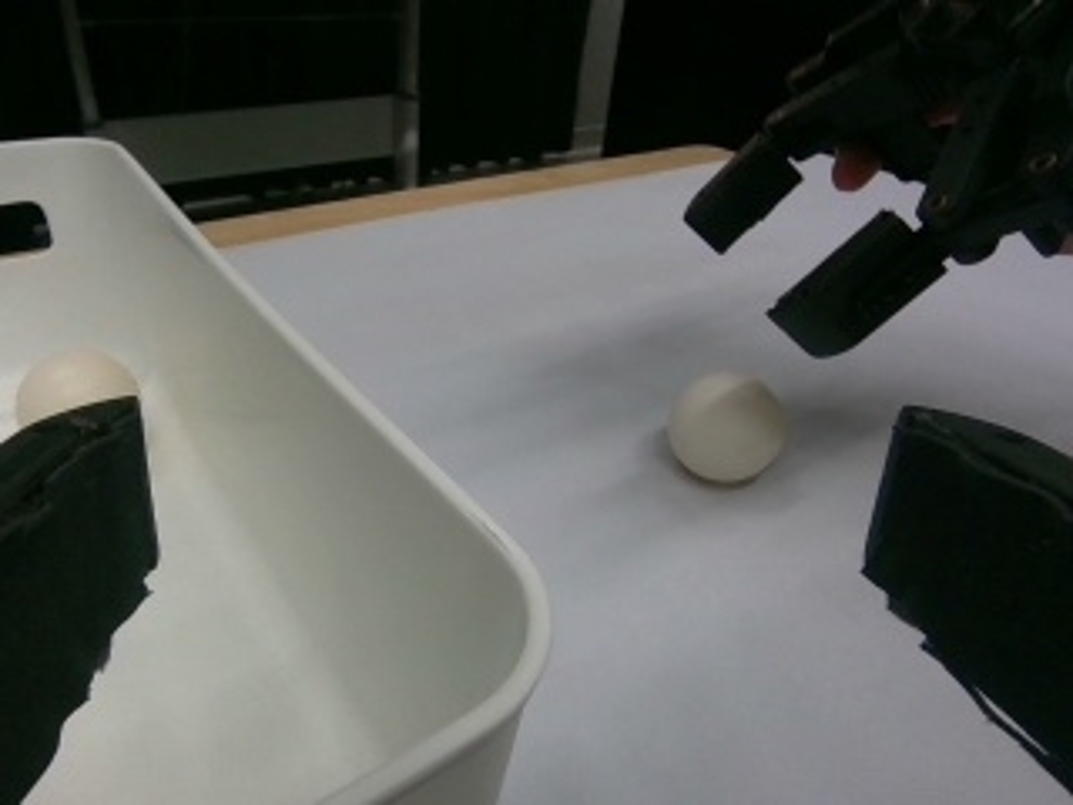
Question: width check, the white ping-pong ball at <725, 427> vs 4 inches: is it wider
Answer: no

